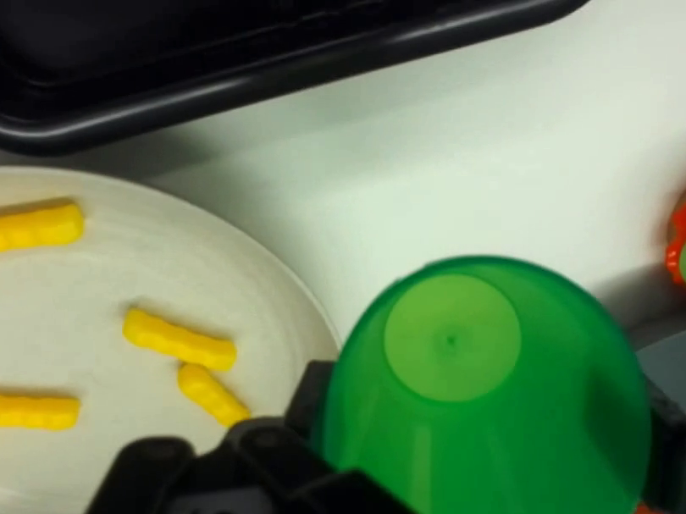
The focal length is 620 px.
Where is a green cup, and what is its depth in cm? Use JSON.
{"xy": [487, 413], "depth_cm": 16.3}
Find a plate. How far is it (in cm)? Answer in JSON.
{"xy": [28, 306], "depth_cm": 27.2}
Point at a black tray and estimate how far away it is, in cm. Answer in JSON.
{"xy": [54, 74], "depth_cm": 21.4}
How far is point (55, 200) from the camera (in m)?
0.241
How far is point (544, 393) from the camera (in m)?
0.159
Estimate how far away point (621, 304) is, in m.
0.330
